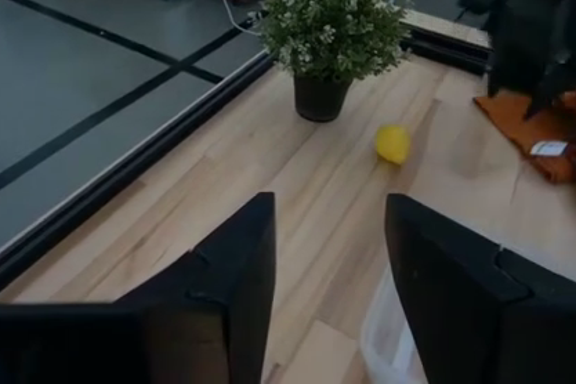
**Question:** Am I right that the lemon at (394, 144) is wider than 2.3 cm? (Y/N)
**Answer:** Y

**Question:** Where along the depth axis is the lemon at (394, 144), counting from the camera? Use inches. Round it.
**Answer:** 22 in

